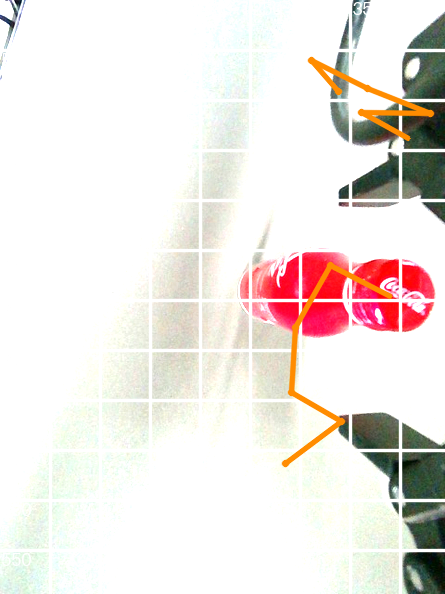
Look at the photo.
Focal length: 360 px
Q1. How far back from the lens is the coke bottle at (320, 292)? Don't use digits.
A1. six inches

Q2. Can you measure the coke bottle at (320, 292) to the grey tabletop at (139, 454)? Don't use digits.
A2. eight inches

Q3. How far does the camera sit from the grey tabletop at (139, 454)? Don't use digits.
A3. eleven inches

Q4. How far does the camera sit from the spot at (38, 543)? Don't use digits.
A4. eleven inches

